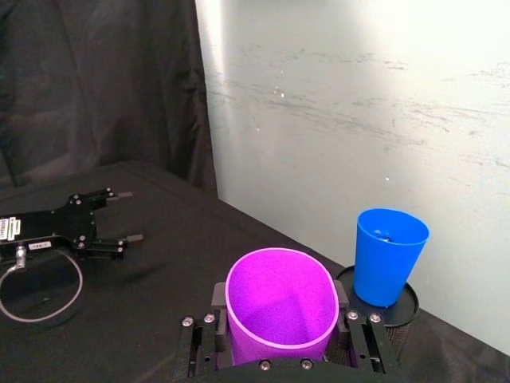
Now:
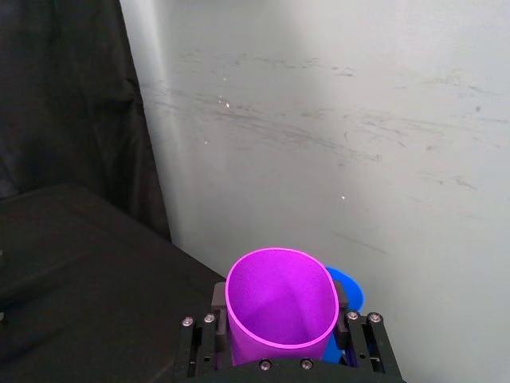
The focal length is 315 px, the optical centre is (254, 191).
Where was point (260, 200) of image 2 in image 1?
[306, 182]
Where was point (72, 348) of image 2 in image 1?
[175, 276]
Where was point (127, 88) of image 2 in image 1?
[194, 78]
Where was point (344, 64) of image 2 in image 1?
[397, 58]
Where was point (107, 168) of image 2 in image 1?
[170, 149]
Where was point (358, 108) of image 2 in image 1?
[407, 97]
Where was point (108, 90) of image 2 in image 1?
[176, 79]
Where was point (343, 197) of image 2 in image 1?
[386, 178]
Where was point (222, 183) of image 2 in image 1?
[271, 166]
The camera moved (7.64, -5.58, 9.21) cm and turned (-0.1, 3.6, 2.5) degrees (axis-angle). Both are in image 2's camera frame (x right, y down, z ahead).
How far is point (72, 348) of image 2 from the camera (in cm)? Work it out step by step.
In image 1: (175, 276)
Lens distortion: small
Corrected for the turn = (175, 276) rotated by (0.1, -3.6, -2.5) degrees = (158, 281)
Parallax in x = 158 − 72 = 86 px
Pixels from centre = 158 − 254 = -96 px
Depth = (focal length × move right − pixels from centre × move ahead) / parallax = (315 × 7.64 − (-96) × 9.21) / 86 = (2406.6 − (-884.16)) / 86 = 3290.76 / 86 = 38.3 cm
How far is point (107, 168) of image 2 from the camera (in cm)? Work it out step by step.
In image 1: (170, 149)
Lens distortion: small
Corrected for the turn = (170, 149) rotated by (0.1, -3.6, -2.5) degrees = (147, 152)
Parallax in x = 147 − 107 = 40 px
Pixels from centre = 147 − 254 = -107 px
Depth = (focal length × move right − pixels from centre × move ahead) / parallax = (315 × 7.64 − (-107) × 9.21) / 40 = (2406.6 − (-985.47)) / 40 = 3392.07 / 40 = 84.8 cm
